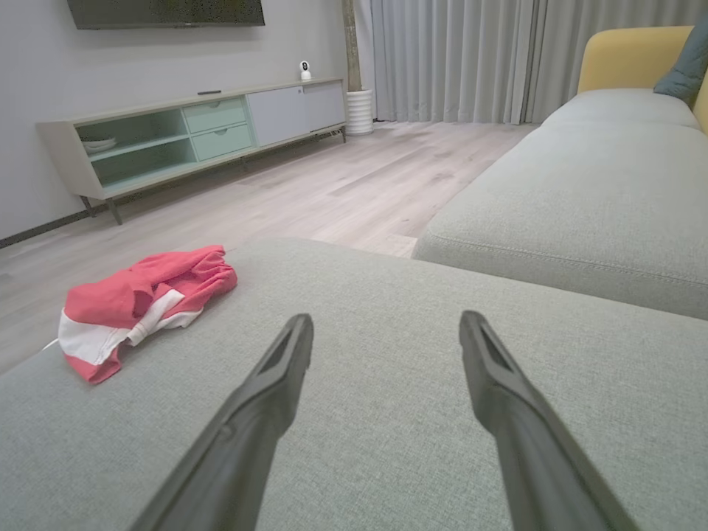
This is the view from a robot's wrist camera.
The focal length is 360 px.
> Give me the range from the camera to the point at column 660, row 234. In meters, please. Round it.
The camera is 0.50 meters from the point at column 660, row 234.
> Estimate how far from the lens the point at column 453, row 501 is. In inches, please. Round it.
I'd estimate 8 inches.
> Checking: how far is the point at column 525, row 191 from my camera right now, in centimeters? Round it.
The point at column 525, row 191 sits about 68 centimeters away.
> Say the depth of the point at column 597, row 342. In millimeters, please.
That's 293 millimeters.
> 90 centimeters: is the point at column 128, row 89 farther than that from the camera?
Yep
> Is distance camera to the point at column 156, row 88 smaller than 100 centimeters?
Nope
